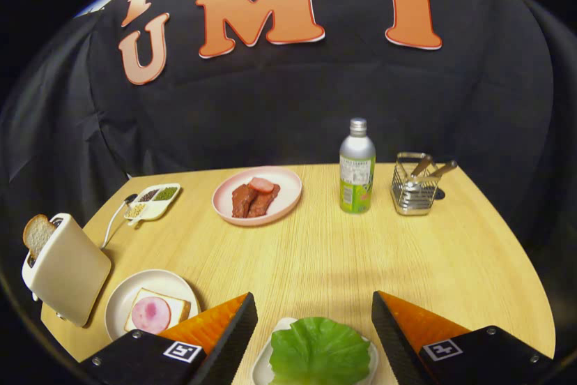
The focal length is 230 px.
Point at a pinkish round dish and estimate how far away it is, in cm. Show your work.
Location: (280, 176)
Opposite edges: (215, 210), (301, 181)
Size in the image = √((301 − 215)² + (210 − 181)²) = 91 px
Physical size ≈ 21.1 cm
Distance = focal length × physical size ÷ size in the image = 230 × 21.1 ÷ 91 = 53.3 cm
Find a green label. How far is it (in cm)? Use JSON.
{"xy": [357, 169], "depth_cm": 36.4}
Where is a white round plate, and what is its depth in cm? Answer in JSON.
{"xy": [157, 280], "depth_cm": 30.4}
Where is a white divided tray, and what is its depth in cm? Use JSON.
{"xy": [157, 206], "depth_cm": 50.7}
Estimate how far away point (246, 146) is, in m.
0.729
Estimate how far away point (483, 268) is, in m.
0.289
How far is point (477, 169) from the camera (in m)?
0.603
